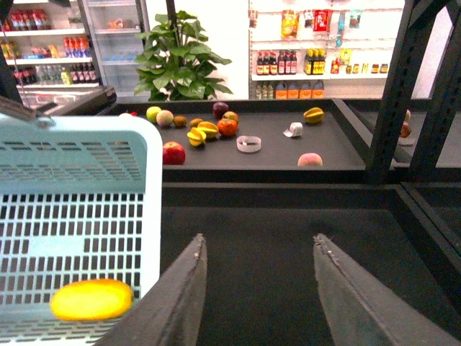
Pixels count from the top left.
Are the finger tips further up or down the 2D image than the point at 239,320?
up
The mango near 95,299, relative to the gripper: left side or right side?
left
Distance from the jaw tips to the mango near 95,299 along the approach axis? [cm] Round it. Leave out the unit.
17
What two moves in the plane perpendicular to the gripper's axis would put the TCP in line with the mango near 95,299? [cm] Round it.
19 to the left, then 27 down
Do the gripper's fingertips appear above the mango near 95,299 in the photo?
yes
